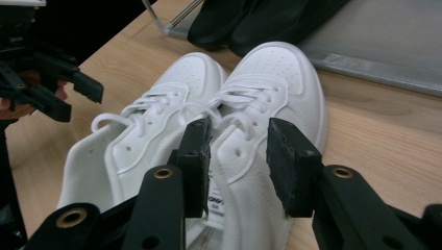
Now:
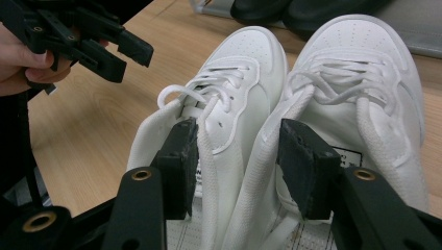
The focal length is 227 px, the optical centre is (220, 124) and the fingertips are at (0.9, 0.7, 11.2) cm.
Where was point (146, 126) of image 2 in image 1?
[74, 151]
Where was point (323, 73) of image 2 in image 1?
[223, 100]
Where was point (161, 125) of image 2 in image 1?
[91, 148]
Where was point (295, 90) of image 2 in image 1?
[189, 118]
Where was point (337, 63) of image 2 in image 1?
[239, 90]
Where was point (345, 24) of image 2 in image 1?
[265, 51]
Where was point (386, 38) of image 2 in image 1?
[294, 64]
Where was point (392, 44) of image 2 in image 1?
[297, 69]
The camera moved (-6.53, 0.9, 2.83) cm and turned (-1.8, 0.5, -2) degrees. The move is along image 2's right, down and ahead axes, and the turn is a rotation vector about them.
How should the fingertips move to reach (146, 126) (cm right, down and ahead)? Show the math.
In image 1: (74, 151)
Lens distortion: small
Corrected for the turn = (74, 151) rotated by (1.8, -0.5, 2) degrees = (71, 139)
Shift in x = 71 - 146 = -75 px
Pixels from centre = 71 - 220 = -149 px
Depth = (focal length × move right - pixels from centre × move ahead) / shift = (227 × (-6.53) - (-149) × 2.83) / (-75) = (-1482.31 - (-421.67)) / (-75) = -1060.64 / (-75) = 14.1 cm
Right of the camera = (x - centre x) × depth / focal length = (146 - 220) × 14.1 / 227 = -4.6 cm
Down from the camera = (y - centre y) × depth / focal length = (126 - 124) × 14.1 / 227 = 0.1 cm
Offset = (right, down, depth) - fingertips = (-4.6, 0.1, 14.1) - (0.9, 0.7, 11.2) = (-5.5, -0.6, 2.9) cm
Between the fingers? no
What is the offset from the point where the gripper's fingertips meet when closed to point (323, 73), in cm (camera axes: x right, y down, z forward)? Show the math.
In image 1: (223, 100)
Lens distortion: small
Corrected for the turn = (223, 100) rotated by (1.8, -0.5, 2) degrees = (222, 93)
Shift in x = 222 - 323 = -101 px
Pixels from centre = 222 - 220 = 2 px
Depth = (focal length × move right - pixels from centre × move ahead) / shift = (227 × (-6.53) - 2 × 2.83) / (-101) = (-1482.31 - 5.66) / (-101) = -1487.97 / (-101) = 14.7 cm
Right of the camera = (x - centre x) × depth / focal length = (323 - 220) × 14.7 / 227 = 6.7 cm
Down from the camera = (y - centre y) × depth / focal length = (73 - 124) × 14.7 / 227 = -3.3 cm
Offset = (right, down, depth) - fingertips = (6.7, -3.3, 14.7) - (0.9, 0.7, 11.2) = (5.8, -4.0, 3.5) cm
Between the fingers? no
